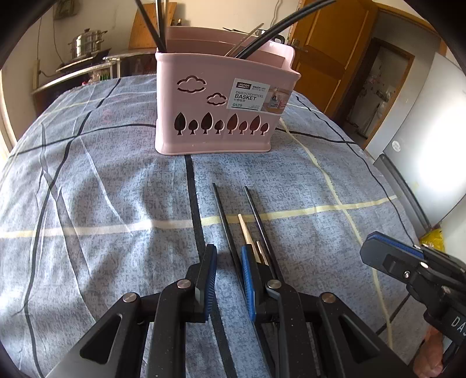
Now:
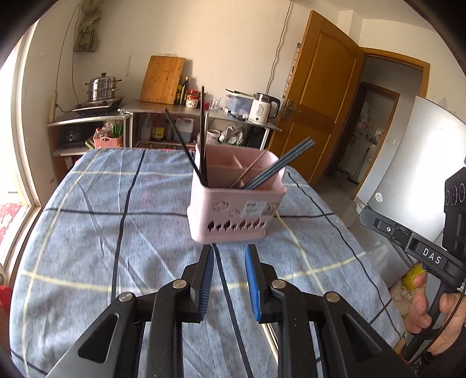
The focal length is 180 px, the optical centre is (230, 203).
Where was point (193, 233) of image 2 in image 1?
[158, 142]
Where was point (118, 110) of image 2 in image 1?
[103, 59]
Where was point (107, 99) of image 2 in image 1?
[91, 52]
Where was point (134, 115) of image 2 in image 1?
[121, 61]
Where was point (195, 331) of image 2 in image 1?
hidden
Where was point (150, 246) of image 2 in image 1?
[91, 165]
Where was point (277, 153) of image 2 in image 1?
hidden
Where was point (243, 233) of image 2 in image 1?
[236, 141]
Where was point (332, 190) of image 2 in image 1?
hidden
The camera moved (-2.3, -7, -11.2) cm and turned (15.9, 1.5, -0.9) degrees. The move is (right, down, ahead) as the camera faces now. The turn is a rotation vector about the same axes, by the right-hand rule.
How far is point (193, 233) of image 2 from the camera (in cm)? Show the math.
In image 1: (158, 142)
Lens distortion: too large to triangulate
Estimated depth ≈ 30.5 cm
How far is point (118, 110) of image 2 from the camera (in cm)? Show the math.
In image 1: (103, 59)
Lens distortion: too large to triangulate
Estimated depth ≈ 89.8 cm
